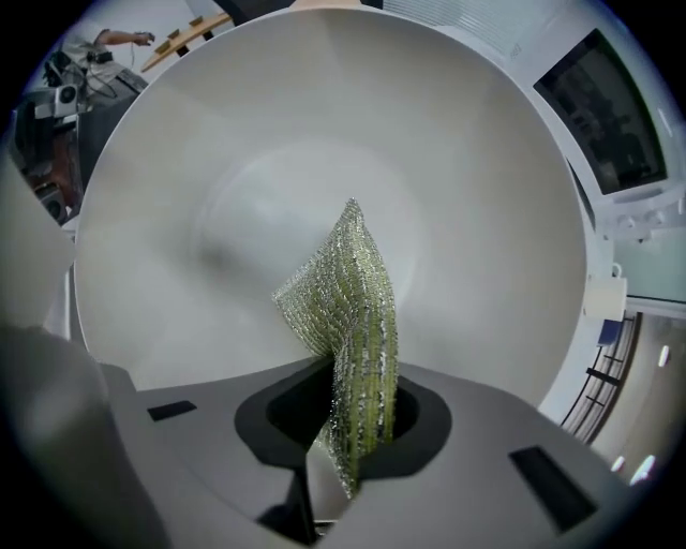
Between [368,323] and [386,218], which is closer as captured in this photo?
[368,323]

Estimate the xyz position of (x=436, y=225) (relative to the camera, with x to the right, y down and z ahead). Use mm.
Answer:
(85, -45, 136)

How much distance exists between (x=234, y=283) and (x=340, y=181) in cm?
12.8

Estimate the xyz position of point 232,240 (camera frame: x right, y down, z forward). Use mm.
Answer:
(-99, -29, 124)

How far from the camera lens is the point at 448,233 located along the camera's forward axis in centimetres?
13.6

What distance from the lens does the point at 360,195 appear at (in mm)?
134

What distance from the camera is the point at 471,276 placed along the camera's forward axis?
133mm

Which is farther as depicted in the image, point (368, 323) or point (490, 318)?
point (490, 318)

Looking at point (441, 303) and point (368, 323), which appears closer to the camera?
point (368, 323)

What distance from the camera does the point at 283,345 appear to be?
5.10 inches

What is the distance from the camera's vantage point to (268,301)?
0.128 meters

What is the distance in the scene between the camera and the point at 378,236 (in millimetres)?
136

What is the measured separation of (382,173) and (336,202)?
5.1 cm

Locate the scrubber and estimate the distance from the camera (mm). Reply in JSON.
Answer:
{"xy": [353, 312], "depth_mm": 82}

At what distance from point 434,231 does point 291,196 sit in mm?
133

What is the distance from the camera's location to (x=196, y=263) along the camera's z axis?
116 mm

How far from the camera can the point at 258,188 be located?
5.00 inches

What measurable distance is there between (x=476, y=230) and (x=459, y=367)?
0.141m
